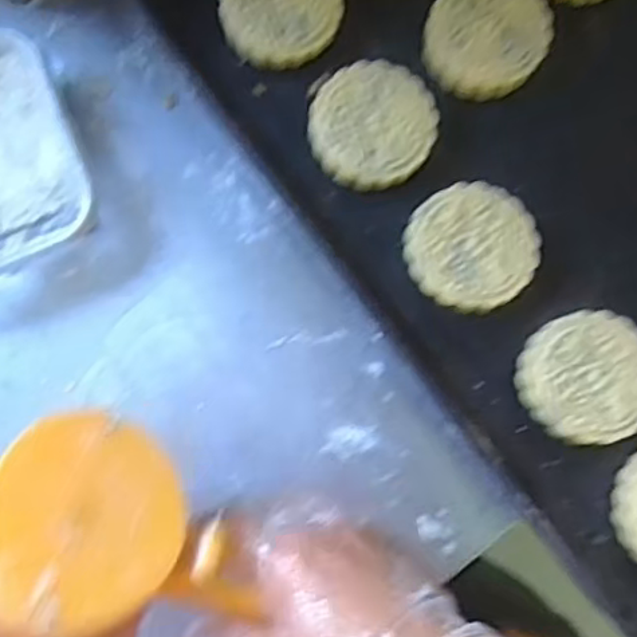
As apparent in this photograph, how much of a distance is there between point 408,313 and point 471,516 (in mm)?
172

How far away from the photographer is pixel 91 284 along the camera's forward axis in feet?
1.852

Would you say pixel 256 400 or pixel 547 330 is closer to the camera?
pixel 547 330

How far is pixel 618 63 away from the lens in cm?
48.3

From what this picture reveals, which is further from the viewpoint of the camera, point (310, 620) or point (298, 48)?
point (298, 48)

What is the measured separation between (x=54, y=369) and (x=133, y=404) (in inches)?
2.51

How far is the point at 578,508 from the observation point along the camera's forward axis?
45.5 centimetres

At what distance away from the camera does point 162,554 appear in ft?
1.223

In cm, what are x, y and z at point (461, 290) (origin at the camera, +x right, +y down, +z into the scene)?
(8.0, -1.6, 44.2)

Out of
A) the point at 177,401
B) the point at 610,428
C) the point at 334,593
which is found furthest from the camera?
the point at 177,401

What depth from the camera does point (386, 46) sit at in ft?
1.565

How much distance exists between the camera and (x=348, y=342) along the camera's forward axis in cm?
56.8

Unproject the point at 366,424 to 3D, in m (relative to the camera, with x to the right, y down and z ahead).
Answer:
(0.033, 0.073, 0.561)

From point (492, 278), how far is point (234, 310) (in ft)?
0.657

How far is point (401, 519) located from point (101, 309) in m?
0.255

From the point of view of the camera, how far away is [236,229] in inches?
22.25

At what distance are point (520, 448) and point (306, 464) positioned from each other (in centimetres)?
15.9

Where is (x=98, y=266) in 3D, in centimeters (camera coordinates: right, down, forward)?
(-15.9, -3.8, 56.6)

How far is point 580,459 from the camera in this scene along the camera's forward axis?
1.500 feet

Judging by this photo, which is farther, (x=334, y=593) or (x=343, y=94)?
(x=343, y=94)

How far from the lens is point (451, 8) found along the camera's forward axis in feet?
1.484

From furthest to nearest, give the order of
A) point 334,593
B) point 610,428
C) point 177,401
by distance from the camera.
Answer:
point 177,401 > point 610,428 > point 334,593

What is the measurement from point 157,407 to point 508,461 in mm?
240
